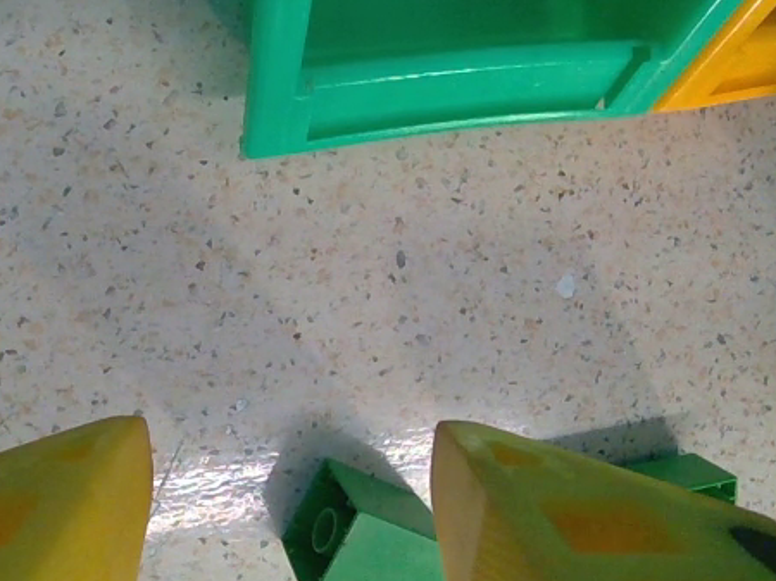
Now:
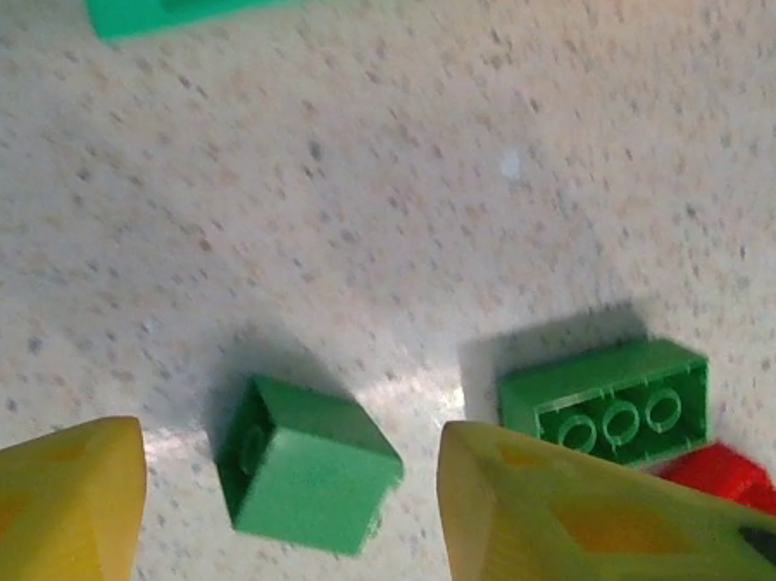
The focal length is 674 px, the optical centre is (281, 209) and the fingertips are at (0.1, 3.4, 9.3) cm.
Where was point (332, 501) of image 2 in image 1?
out of view
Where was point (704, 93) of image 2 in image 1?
[736, 234]
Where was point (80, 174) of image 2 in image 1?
[197, 264]
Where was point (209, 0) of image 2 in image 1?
[345, 135]
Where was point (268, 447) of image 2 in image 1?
[349, 530]
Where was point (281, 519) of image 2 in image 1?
out of view
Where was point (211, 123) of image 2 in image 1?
[314, 228]
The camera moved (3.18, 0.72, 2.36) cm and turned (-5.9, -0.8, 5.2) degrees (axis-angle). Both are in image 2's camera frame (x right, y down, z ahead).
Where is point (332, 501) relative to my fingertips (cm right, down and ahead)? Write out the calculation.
In image 1: out of view, so can't triangulate
Depth by eye ≈ 17.9 cm
Right of the camera = (x - centre x) * depth / focal length = (332 - 281) * 17.9 / 674 = 1.4 cm
Down from the camera = (y - centre y) * depth / focal length = (501 - 209) * 17.9 / 674 = 7.8 cm
From the fingertips = (right, down, depth) - fingertips = (1.4, 7.8, 17.9) - (0.1, 3.4, 9.3) = (1.3, 4.4, 8.6) cm
Would the fingertips close on that exact spot? no
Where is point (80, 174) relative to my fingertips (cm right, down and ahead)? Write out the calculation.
In image 1: (197, 264)
Lens distortion: small
With the camera's turn undone = (197, 264) rotated by (5.9, 0.8, -5.2) degrees = (209, 201)
Shift in x = 209 - 80 = 129 px
Pixels from centre = 209 - 281 = -72 px
Depth = (focal length * move right - pixels from centre * move ahead) / shift = (674 * 3.18 - (-72) * 2.36) / 129 = (2143.32 - (-169.92)) / 129 = 2313.24 / 129 = 17.9 cm
Right of the camera = (x - centre x) * depth / focal length = (80 - 281) * 17.9 / 674 = -5.3 cm
Down from the camera = (y - centre y) * depth / focal length = (174 - 209) * 17.9 / 674 = -0.9 cm
From the fingertips = (right, down, depth) - fingertips = (-5.3, -0.9, 17.9) - (0.1, 3.4, 9.3) = (-5.4, -4.3, 8.6) cm
Would the fingertips close on that exact spot? no
